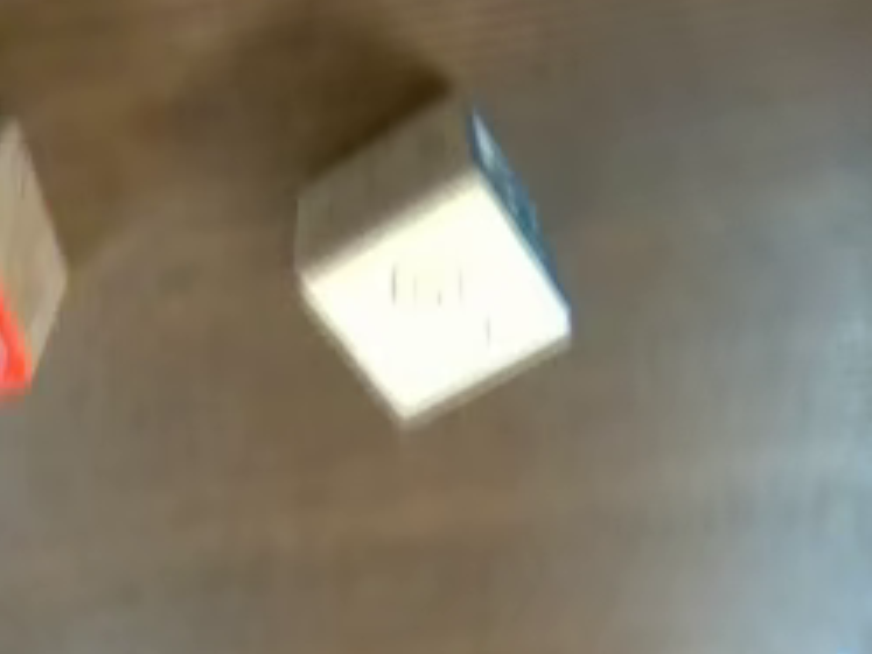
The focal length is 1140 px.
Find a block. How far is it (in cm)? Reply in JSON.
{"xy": [425, 264], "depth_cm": 15.7}
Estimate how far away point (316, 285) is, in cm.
15.9
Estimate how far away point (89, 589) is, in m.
0.236
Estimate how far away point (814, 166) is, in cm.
18.0
